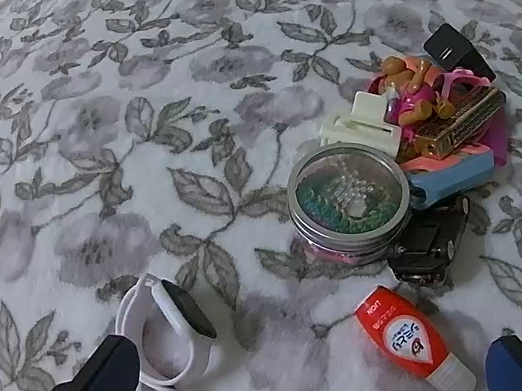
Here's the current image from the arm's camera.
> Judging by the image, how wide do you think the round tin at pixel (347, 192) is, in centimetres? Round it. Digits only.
7
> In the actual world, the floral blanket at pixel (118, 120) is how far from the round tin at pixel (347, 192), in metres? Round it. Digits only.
0.20
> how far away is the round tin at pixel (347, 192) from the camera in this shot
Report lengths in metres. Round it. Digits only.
0.23
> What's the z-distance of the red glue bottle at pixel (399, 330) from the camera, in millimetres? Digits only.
199
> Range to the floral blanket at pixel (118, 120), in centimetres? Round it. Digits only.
30
